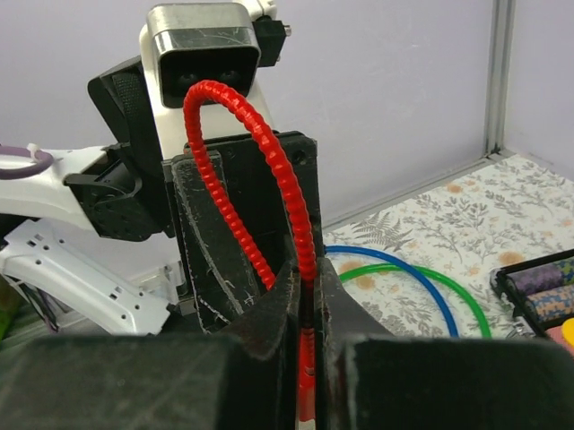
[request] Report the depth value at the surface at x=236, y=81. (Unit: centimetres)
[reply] I'd say 17.8 centimetres.
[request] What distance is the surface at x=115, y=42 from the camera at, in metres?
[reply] 0.594 metres.
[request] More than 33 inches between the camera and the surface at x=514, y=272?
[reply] no
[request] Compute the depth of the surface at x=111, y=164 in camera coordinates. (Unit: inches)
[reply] It's about 12.4 inches away.
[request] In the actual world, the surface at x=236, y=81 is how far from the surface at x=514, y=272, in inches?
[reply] Somewhere around 21.3 inches.
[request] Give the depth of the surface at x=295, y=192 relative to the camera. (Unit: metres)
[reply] It's roughly 0.110 metres from the lens.
